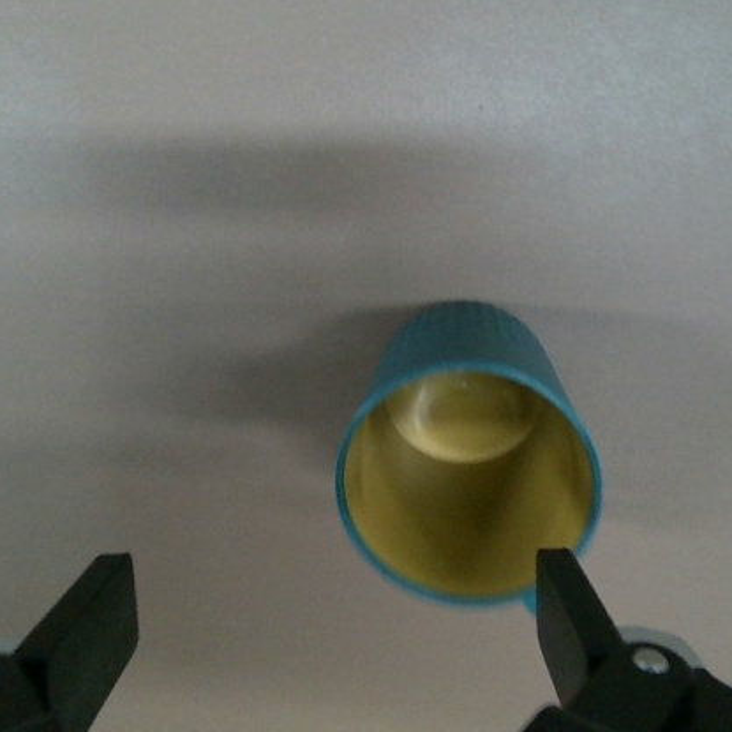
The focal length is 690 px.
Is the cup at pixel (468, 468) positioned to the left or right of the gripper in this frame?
That's right.
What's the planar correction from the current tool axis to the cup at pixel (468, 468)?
It's 50 millimeters right and 26 millimeters down in the gripper's frame.
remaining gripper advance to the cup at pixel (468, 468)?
137 millimeters forward.
